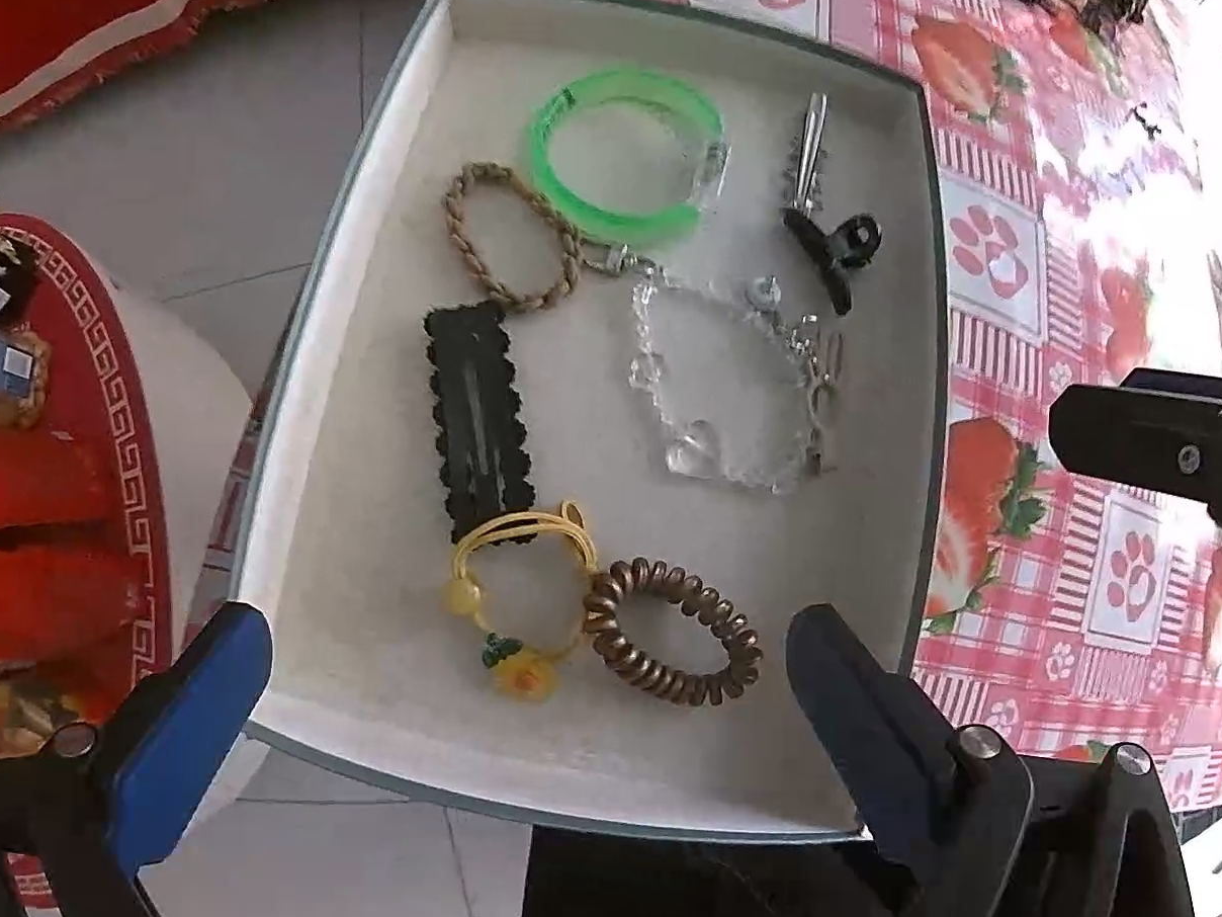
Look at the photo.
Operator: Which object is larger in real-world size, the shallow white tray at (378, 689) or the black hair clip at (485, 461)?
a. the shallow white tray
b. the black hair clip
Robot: a
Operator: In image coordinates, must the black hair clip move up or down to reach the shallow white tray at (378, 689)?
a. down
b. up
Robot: a
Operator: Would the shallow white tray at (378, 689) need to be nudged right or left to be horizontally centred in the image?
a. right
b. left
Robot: a
